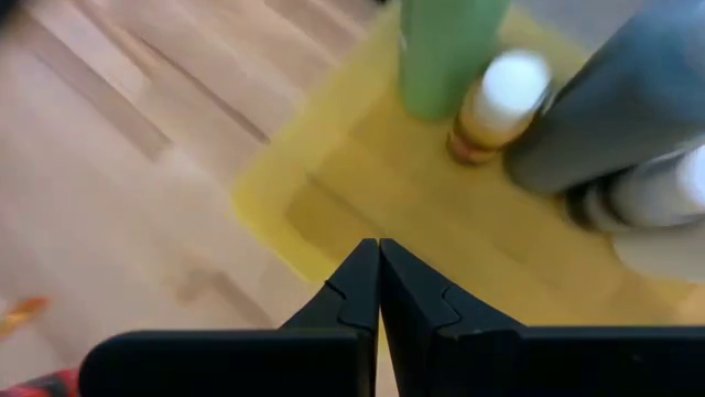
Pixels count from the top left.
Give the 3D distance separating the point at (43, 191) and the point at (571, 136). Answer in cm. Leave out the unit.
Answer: 36.2
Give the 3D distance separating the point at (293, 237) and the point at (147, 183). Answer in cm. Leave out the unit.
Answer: 12.2
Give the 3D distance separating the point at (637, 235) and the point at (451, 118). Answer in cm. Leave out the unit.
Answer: 12.9
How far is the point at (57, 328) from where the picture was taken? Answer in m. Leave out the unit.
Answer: 0.260
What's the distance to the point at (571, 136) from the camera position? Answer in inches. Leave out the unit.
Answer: 6.3
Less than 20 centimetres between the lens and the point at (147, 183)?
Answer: No
